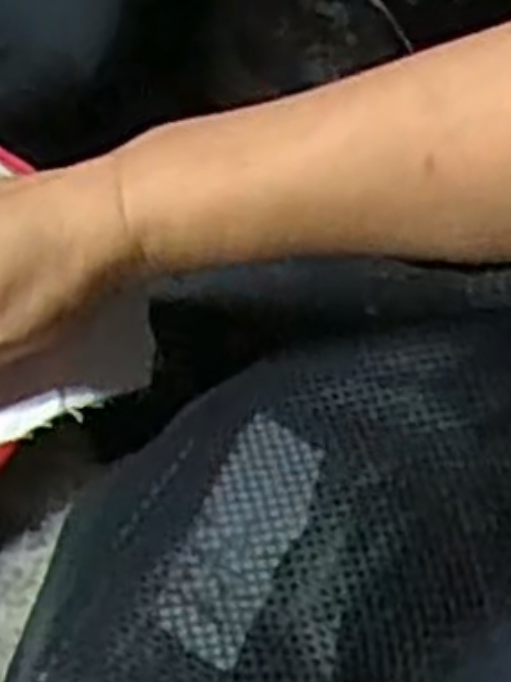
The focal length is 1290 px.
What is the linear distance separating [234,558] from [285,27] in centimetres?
26.2

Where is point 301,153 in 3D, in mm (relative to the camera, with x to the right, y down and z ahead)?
(14, -56, 381)

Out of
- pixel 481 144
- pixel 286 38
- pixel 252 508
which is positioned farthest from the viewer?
pixel 286 38

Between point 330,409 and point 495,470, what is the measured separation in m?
0.053

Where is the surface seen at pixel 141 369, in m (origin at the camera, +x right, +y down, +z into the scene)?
(-0.040, 0.010, 0.446)

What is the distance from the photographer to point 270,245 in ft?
1.274

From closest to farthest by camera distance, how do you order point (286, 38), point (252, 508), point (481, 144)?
1. point (481, 144)
2. point (252, 508)
3. point (286, 38)

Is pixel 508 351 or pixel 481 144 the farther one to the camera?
pixel 508 351

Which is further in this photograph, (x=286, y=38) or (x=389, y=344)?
(x=286, y=38)

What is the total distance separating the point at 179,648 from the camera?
0.369 m

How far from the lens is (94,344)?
0.442 m

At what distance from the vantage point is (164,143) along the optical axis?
0.407m

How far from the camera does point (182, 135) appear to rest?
406 mm

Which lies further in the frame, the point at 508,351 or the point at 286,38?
the point at 286,38

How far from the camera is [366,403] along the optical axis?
0.410 metres

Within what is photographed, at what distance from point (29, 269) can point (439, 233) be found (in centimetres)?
12.4

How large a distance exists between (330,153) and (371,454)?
0.303ft

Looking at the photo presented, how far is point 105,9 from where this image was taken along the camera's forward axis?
457mm

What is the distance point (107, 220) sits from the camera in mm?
396

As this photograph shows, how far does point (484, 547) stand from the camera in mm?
379

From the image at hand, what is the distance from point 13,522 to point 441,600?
147mm

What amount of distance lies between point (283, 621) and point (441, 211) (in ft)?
0.406

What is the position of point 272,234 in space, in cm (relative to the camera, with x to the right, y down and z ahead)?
(0.5, -3.2, 38.6)
